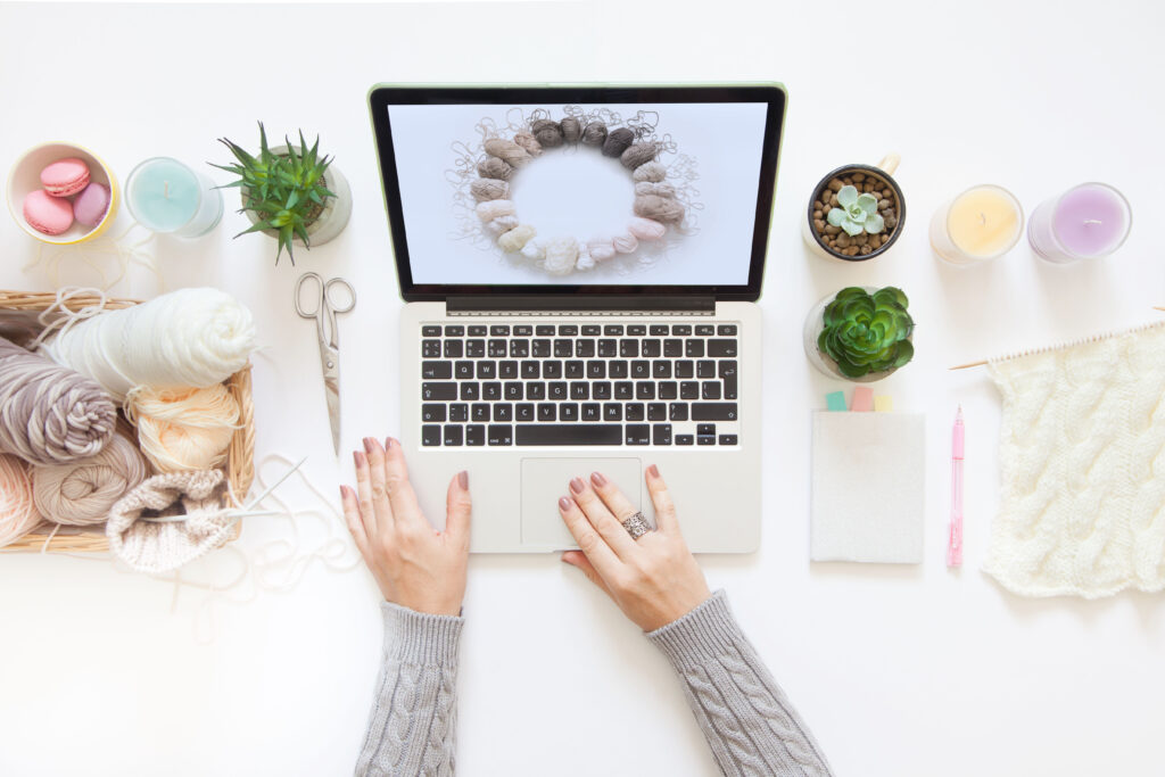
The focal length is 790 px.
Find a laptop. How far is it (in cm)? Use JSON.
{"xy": [581, 297], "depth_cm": 67.5}
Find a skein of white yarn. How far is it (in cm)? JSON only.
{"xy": [159, 341], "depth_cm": 59.2}
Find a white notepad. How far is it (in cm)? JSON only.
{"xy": [868, 487], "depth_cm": 69.8}
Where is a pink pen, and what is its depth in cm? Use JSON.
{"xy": [956, 493], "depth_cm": 70.5}
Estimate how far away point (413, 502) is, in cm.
67.9
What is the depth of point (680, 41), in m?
0.72
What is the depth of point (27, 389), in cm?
58.4
